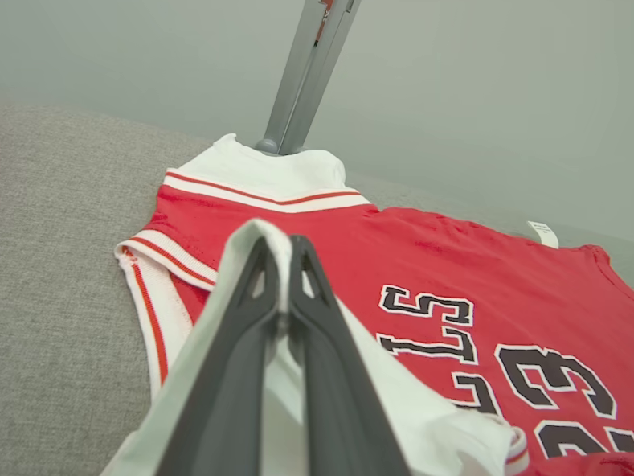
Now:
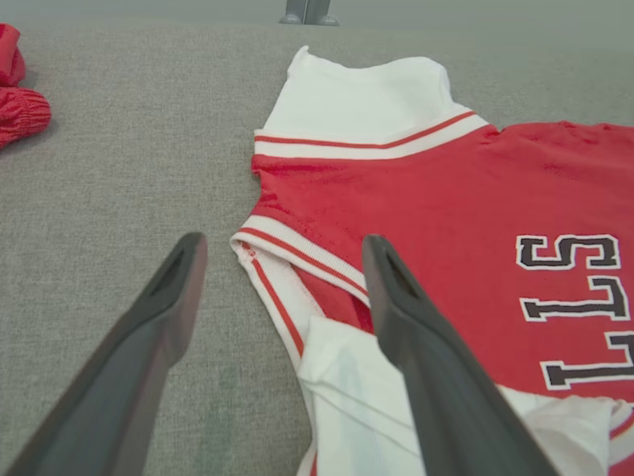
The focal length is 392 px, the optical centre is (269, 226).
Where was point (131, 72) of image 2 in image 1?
[86, 174]
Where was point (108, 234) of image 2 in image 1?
out of view
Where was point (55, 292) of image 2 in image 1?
out of view
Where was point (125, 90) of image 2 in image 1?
[73, 193]
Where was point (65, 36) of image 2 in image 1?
[27, 121]
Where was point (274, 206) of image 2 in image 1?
moved
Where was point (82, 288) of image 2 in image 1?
out of view
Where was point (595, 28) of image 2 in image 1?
[538, 201]
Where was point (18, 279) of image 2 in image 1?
out of view
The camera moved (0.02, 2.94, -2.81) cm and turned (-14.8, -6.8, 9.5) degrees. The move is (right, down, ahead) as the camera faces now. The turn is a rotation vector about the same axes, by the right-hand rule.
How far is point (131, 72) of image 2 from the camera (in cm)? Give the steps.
Match in image 1: (86, 174)
Lens distortion: small
Corrected for the turn = (86, 174) rotated by (14.8, 6.8, -9.5) degrees = (117, 99)
Disparity in y = 99 - 72 = 27 px
Pixels from centre = 99 - 226 = -127 px
Depth = (focal length · move down - pixels from centre · move ahead) / disparity = (392 · 2.94 - (-127) · (-2.81)) / 27 = (1152.48 - 356.87) / 27 = 795.61 / 27 = 29.5 cm
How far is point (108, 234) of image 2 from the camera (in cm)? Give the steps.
Match in image 1: out of view, so can't triangulate
Estimated depth ≈ 20.0 cm
